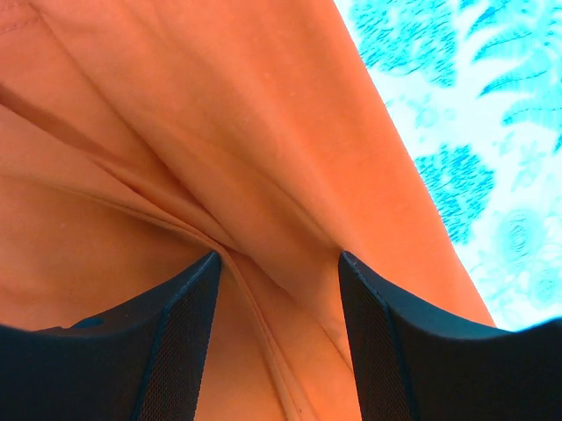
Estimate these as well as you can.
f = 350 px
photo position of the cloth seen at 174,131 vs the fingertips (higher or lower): Higher.
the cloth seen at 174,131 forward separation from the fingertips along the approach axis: 26 millimetres.
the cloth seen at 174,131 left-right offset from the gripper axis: Left by 39 millimetres.
